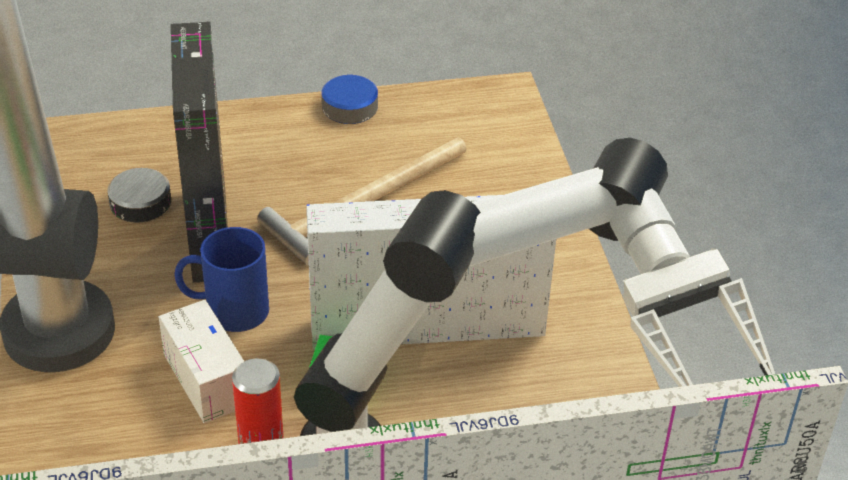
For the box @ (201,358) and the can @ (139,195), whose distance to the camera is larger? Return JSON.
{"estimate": "can"}
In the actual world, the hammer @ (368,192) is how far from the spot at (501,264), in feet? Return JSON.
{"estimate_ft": 1.1}
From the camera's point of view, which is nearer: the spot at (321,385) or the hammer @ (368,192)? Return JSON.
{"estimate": "spot at (321,385)"}
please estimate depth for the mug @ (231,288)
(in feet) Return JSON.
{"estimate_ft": 6.0}
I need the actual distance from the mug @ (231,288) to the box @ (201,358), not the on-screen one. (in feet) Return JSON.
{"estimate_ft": 0.4}
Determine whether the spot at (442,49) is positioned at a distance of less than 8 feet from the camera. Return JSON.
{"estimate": false}
